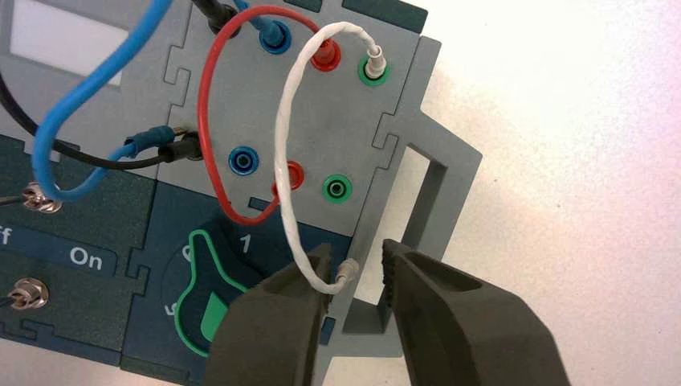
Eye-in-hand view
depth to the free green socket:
164 mm
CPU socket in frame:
No
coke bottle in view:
No
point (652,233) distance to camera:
264 mm
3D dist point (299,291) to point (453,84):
205 mm
